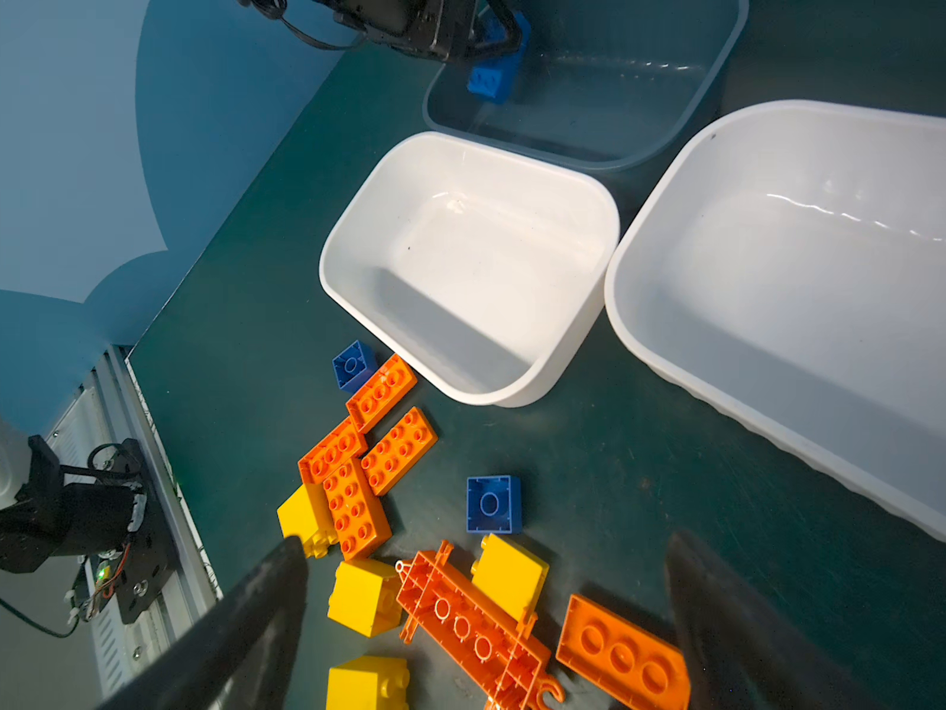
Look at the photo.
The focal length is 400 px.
<question>to reach the small yellow square plastic brick seen at (x=507, y=573) the gripper should move how much each direction in its frame
Answer in inches. No need to be exact.</question>
<answer>Right: 1 inch, down: 6 inches and forward: 4 inches.</answer>
<question>Is the small blue brick seen at (x=492, y=491) positioned less than 5 inches from the arm's fingertips? Answer yes or no.</question>
<answer>No.</answer>
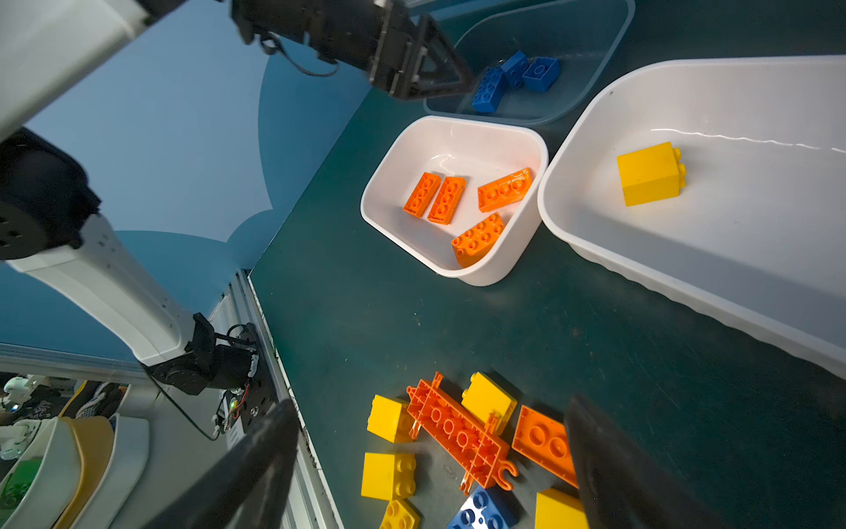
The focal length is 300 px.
<question>to reach the small yellow square plastic brick seen at (x=653, y=173) the gripper should move how much each direction in its frame
Answer in inches. No need to be exact.</question>
<answer>Right: 8 inches, up: 1 inch and forward: 7 inches.</answer>
<question>Is the orange brick seen at (x=454, y=186) positioned less than 20 inches from the arm's fingertips? Answer yes or no.</question>
<answer>Yes.</answer>
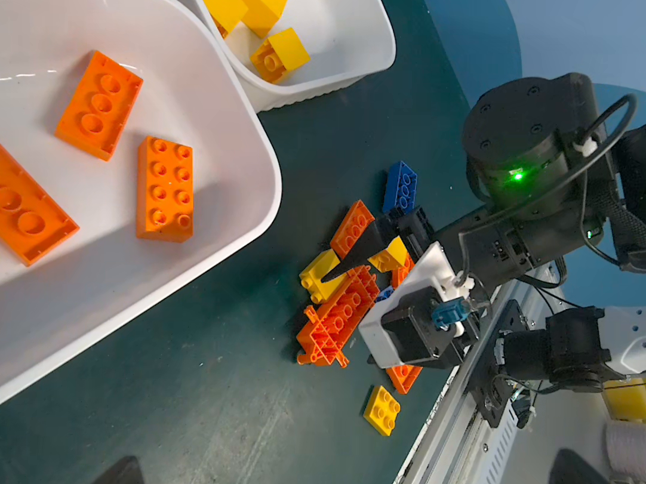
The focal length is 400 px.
<question>to reach the orange plate seen at (x=94, y=121) the gripper should move how much each direction in its frame
Answer in inches. No need to be exact.</question>
<answer>Left: 6 inches, up: 1 inch and forward: 8 inches.</answer>
<question>Is the blue brick seen at (x=400, y=193) positioned less than 9 inches from the arm's fingertips? Answer yes or no.</question>
<answer>No.</answer>
